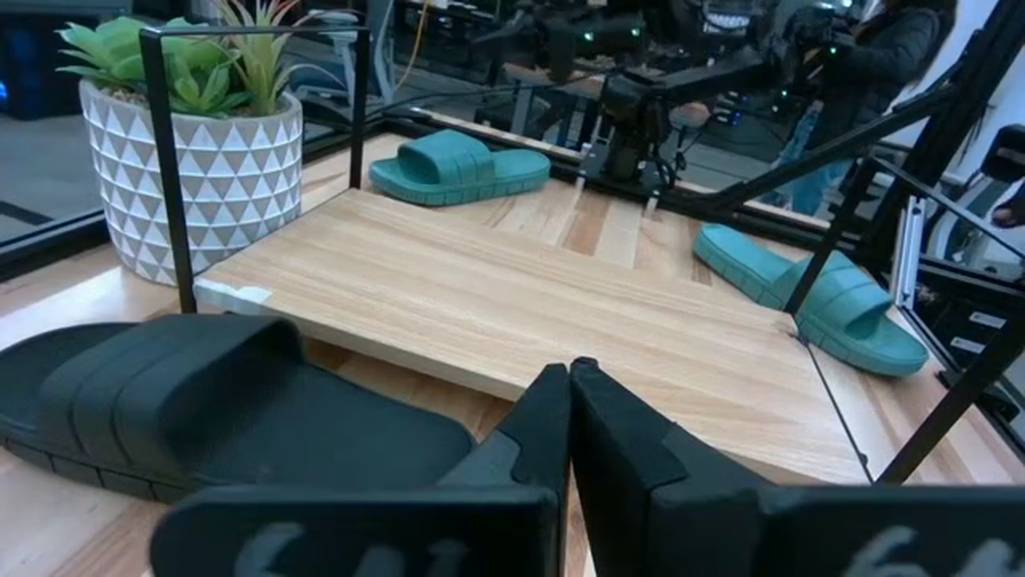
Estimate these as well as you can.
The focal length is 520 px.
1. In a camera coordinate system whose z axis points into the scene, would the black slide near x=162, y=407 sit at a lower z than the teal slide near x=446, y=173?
Yes.
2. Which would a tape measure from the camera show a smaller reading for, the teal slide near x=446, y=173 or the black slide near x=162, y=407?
The black slide.
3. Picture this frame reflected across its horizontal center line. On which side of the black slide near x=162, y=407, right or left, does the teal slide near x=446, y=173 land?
Right.
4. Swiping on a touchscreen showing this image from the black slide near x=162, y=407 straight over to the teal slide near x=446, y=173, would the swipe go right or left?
Right.
